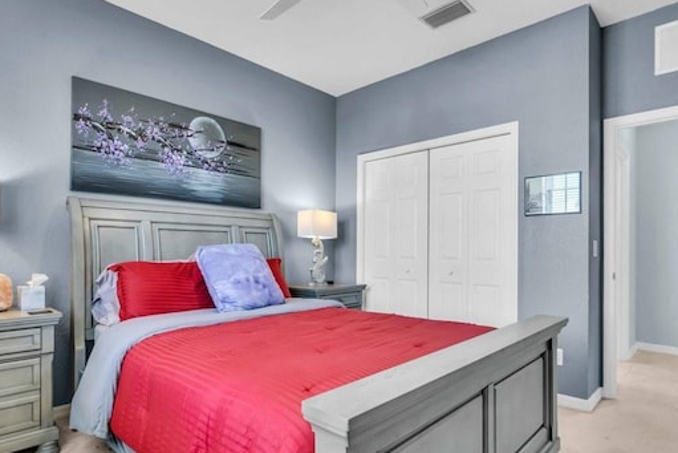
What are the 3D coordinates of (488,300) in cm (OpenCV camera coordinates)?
(125, 63, 354)

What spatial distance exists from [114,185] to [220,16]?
147 centimetres

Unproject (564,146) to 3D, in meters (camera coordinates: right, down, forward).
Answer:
(1.66, -0.58, 3.16)

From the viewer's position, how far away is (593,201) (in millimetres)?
3129

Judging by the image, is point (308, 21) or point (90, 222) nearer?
point (90, 222)

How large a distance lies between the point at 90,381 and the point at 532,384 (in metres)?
2.13

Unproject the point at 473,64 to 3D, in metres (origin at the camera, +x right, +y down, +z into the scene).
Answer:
(1.15, -1.40, 3.70)

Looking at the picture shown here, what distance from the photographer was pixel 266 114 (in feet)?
13.1

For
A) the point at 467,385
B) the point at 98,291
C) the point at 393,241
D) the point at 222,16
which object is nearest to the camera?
the point at 467,385

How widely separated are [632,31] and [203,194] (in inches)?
138

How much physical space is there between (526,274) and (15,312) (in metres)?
3.39

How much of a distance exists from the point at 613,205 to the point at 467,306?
1.35m

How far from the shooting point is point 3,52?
2.47 meters

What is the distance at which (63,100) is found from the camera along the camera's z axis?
8.88 feet

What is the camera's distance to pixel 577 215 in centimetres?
307

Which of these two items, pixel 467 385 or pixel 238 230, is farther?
pixel 238 230

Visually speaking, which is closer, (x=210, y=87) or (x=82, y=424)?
(x=82, y=424)

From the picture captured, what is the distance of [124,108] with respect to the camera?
2973mm

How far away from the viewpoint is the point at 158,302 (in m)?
2.42

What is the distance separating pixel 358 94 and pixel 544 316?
10.3ft

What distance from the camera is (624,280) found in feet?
14.1

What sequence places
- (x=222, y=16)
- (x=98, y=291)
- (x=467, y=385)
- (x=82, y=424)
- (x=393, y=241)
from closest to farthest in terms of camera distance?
(x=467, y=385) < (x=82, y=424) < (x=98, y=291) < (x=222, y=16) < (x=393, y=241)

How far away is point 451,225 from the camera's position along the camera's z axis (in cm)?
382
